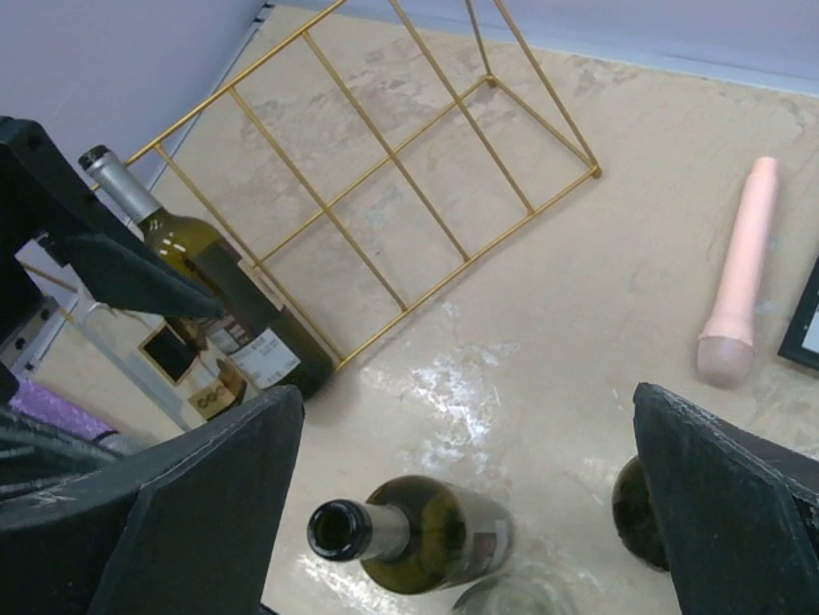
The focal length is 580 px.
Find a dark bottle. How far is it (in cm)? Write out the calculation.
Pixel: (634, 514)
Edge pixels: (622, 469), (647, 564)
Size in pixels = √((647 - 622)² + (564 - 469)²) = 98 px
Real size ≈ 5.3 cm
Depth = focal length · real size / size in pixels = 580 · 5.3 / 98 = 31.4 cm
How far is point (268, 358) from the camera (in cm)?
55.2
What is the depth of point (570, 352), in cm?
57.3
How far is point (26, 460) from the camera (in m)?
0.233
